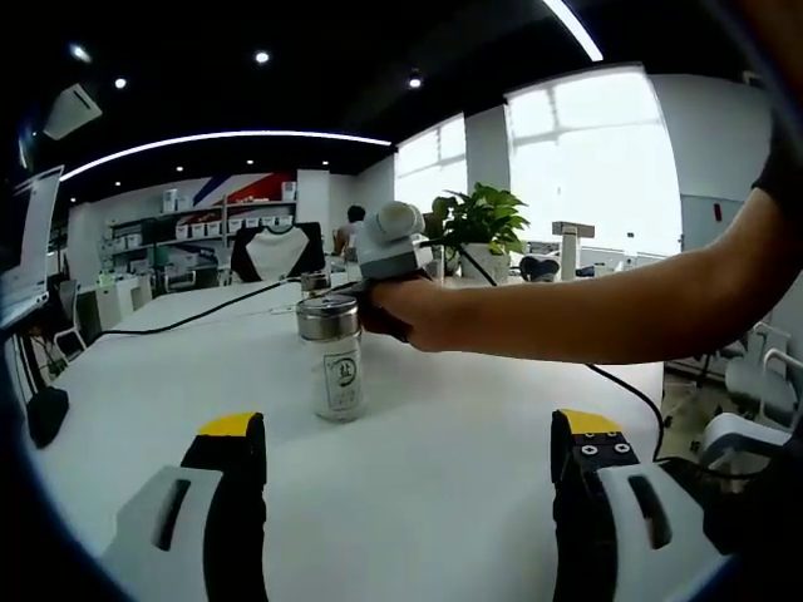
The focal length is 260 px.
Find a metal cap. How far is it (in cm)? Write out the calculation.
Position in the image: (328, 316)
Endpoints: (297, 321), (357, 313)
Apparent size = sqrt((357 - 297)^2 + (321 - 313)^2) = 61 px
Physical size: about 4.1 cm
Distance from the camera = focal length * physical size / apparent size = 260 * 4.1 / 61 = 17.5 cm
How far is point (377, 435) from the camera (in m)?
0.16
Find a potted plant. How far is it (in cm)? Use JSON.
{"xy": [481, 220], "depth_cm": 89.6}
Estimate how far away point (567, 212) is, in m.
2.02
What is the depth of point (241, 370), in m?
0.24
